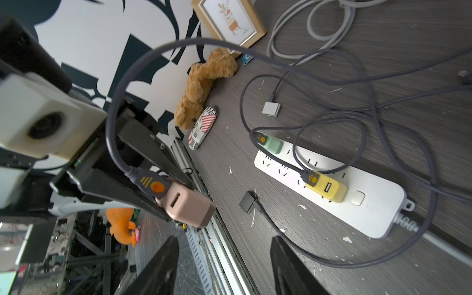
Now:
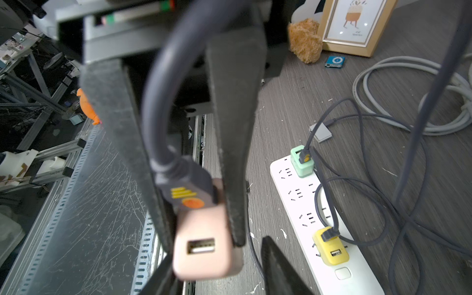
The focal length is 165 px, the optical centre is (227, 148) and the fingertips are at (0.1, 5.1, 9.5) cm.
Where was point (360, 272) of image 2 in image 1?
[370, 185]
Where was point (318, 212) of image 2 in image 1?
[305, 167]
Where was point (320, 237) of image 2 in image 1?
[311, 185]
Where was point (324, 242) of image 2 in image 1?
[315, 187]
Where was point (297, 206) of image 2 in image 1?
[291, 176]
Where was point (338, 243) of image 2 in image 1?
[323, 178]
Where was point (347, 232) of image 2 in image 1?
[336, 162]
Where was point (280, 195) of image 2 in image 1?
[277, 179]
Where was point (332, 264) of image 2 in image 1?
[334, 198]
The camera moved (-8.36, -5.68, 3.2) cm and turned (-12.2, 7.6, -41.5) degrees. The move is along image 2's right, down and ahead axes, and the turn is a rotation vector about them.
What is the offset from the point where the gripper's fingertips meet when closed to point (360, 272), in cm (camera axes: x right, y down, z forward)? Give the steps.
In image 1: (370, 185)
Lens distortion: small
Corrected for the turn = (370, 185) rotated by (12.2, -7.6, 41.5) degrees = (290, 216)
Disparity in x = 290 - 360 = -70 px
Pixels from centre = 290 - 227 = 63 px
Depth = (focal length · move right - pixels from centre · move ahead) / disparity = (165 · (-8.36) - 63 · 3.2) / (-70) = (-1379.4 - 201.6) / (-70) = -1581 / (-70) = 22.6 cm
Right of the camera ≈ 18.3 cm
Down from the camera ≈ 15.8 cm
Offset = (right, down, depth) - fingertips = (18.3, 15.8, 22.6) - (0.1, 5.1, 9.5) = (18.2, 10.7, 13.1) cm
Between the fingers? no
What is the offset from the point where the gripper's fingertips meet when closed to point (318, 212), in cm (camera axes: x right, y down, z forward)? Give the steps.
In image 1: (305, 167)
Lens distortion: small
Corrected for the turn = (305, 167) rotated by (12.2, -7.6, 41.5) degrees = (262, 171)
Disparity in x = 262 - 318 = -56 px
Pixels from centre = 262 - 227 = 35 px
Depth = (focal length · move right - pixels from centre · move ahead) / disparity = (165 · (-8.36) - 35 · 3.2) / (-56) = (-1379.4 - 112) / (-56) = -1491.4 / (-56) = 26.6 cm
Right of the camera ≈ 14.8 cm
Down from the camera ≈ 9.6 cm
Offset = (right, down, depth) - fingertips = (14.8, 9.6, 26.6) - (0.1, 5.1, 9.5) = (14.7, 4.5, 17.1) cm
Between the fingers? no
